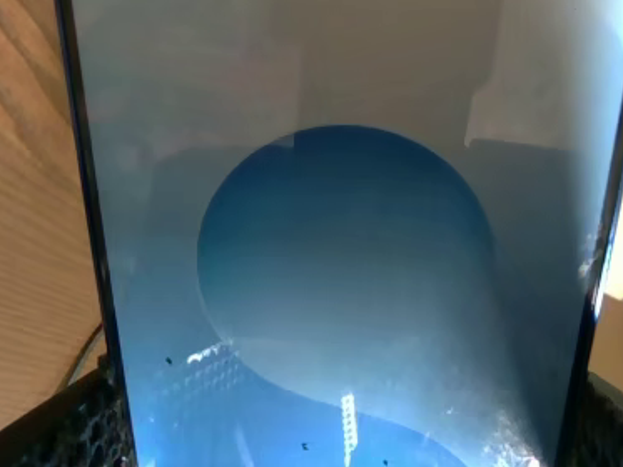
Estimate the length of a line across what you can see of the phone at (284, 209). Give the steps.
True size ≈ 7.4 cm
Edge pixels: (88, 209), (616, 211)
Size in the image = √((616 - 88)² + (211 - 209)²) = 528 px
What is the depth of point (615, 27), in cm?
6.7
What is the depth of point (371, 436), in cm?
8.7
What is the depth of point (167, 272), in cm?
7.9
